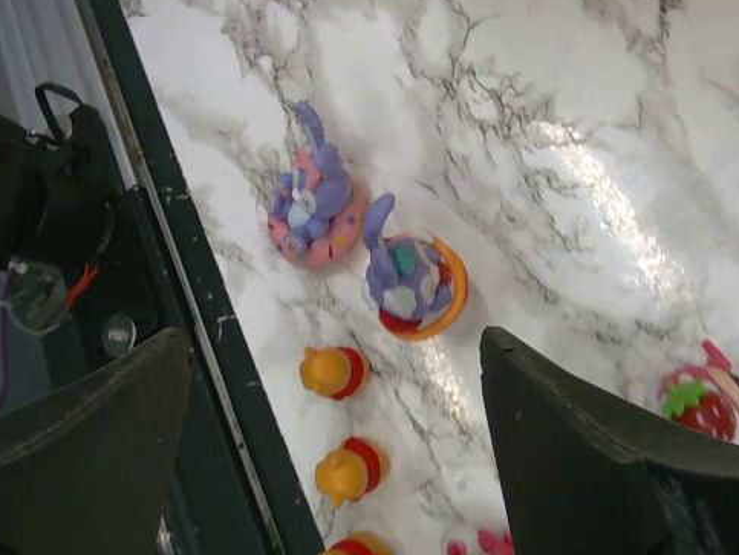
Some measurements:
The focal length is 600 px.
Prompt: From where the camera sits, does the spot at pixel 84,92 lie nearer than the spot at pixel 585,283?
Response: No

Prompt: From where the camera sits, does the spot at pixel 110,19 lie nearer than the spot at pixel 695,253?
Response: No

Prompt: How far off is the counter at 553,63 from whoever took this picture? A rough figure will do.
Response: Around 0.32 m

